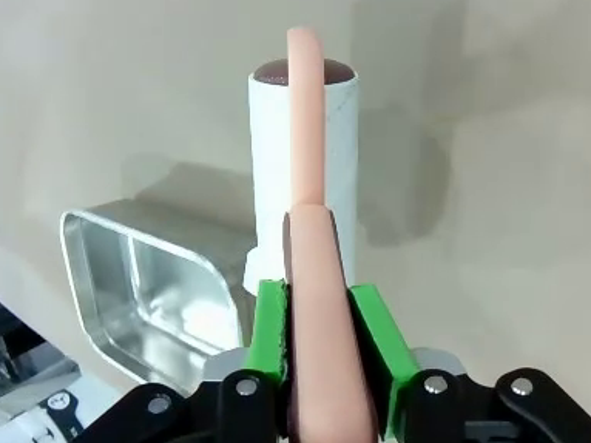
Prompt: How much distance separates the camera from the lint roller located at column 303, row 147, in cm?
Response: 19.0 cm

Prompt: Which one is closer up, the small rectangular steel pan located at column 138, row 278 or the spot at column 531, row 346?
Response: the spot at column 531, row 346

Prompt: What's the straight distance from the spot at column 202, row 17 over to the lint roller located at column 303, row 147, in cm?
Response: 16.9 cm

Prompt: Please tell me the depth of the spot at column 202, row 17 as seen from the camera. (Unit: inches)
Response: 12.4 in

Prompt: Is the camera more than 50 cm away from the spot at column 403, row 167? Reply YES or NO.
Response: NO

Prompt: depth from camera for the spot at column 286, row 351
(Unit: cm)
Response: 14.6 cm

